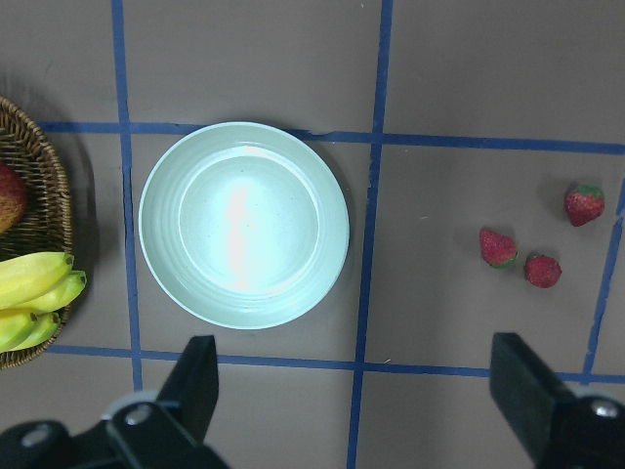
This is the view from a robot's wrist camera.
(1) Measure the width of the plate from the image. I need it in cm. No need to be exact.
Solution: 19 cm.
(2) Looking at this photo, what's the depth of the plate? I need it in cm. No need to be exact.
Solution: 44 cm.
